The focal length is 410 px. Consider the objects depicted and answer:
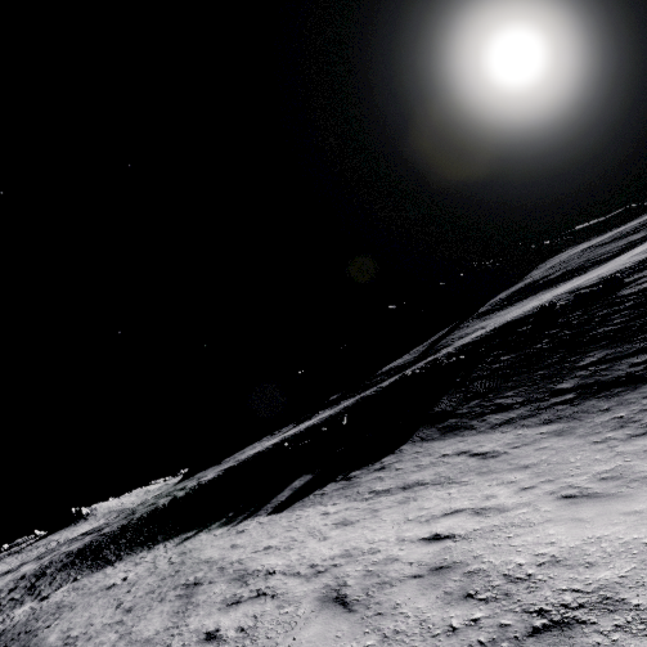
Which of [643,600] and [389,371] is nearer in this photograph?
[643,600]

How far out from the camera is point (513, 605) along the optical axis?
434 cm

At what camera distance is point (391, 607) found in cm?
536

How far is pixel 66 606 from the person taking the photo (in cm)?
1515

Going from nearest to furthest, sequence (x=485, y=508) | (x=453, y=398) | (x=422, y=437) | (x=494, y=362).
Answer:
(x=485, y=508) < (x=422, y=437) < (x=453, y=398) < (x=494, y=362)

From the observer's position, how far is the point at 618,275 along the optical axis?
836 inches

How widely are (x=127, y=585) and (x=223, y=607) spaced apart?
8527 millimetres

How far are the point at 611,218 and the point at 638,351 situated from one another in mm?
84178

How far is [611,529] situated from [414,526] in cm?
368

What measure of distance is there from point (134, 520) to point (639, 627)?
28.3m

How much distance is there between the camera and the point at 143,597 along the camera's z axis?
37.9 ft

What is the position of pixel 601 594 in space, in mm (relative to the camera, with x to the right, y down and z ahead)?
(2649, 2598, 3921)

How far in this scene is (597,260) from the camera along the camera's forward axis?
39.4 m

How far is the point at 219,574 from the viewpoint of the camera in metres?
10.4

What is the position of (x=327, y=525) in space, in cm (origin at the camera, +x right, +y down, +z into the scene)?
(10, 528, 1067)

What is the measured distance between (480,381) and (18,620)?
70.3ft

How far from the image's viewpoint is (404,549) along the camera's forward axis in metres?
7.00

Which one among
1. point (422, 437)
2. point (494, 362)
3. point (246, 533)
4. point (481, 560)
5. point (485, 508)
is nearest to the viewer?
point (481, 560)

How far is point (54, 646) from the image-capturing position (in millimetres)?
10688

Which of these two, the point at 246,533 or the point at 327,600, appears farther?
the point at 246,533

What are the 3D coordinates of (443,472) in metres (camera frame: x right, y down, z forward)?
(3.14, 3.94, 10.79)

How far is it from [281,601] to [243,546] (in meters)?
5.73

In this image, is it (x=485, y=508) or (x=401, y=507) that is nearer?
(x=485, y=508)
